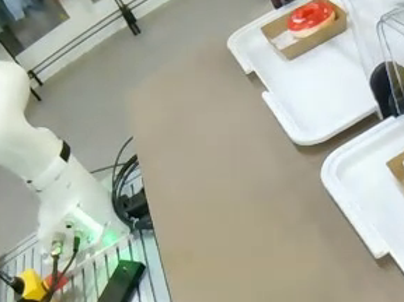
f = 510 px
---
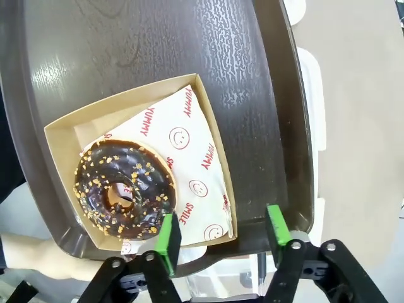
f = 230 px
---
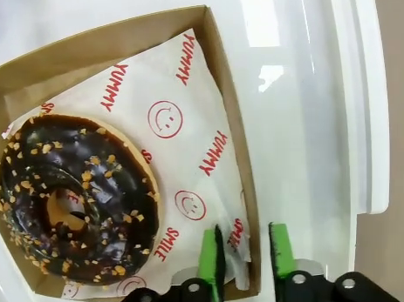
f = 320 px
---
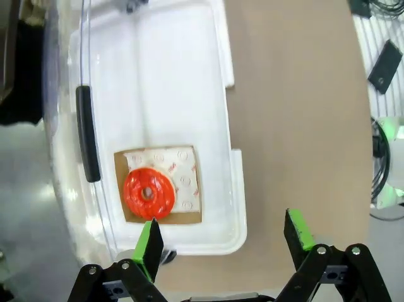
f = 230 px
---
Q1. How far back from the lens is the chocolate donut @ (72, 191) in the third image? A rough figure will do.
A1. 6 inches

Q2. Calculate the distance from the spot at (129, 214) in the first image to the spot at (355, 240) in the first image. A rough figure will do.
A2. 23 inches

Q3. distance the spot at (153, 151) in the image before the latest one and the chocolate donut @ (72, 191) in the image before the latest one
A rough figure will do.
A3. 2 inches

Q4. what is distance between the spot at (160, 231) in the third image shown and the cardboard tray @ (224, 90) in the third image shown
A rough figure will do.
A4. 3 inches

